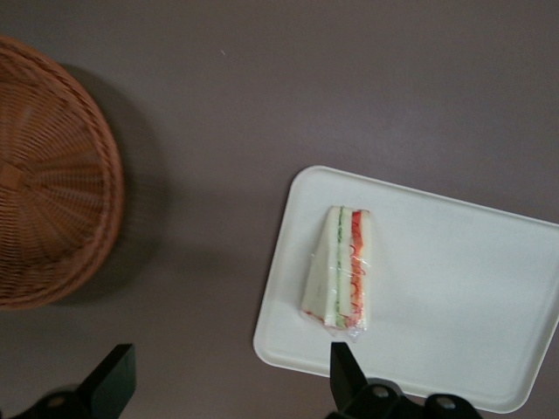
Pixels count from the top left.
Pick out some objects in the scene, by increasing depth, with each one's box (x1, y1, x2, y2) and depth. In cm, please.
- wrapped sandwich: [301, 206, 371, 337]; 37.0 cm
- brown wicker basket: [0, 37, 124, 310]; 39.9 cm
- white tray: [253, 166, 559, 413]; 43.1 cm

